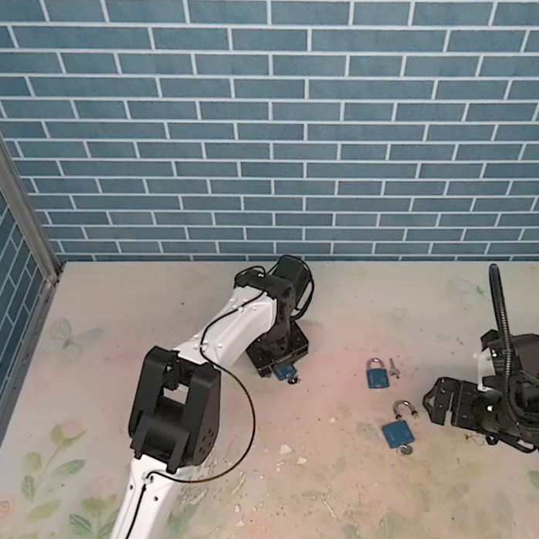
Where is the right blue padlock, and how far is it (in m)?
(398, 433), 0.973 m
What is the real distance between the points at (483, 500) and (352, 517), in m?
0.213
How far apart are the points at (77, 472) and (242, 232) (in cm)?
56.9
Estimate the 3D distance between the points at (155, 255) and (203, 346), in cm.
62.8
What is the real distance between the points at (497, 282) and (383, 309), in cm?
44.9
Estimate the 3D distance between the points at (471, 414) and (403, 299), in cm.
43.5
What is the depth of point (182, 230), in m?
1.200
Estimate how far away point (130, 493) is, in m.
0.668
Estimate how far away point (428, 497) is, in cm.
91.0
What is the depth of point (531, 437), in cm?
63.4
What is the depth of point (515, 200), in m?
1.145
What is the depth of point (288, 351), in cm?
96.7
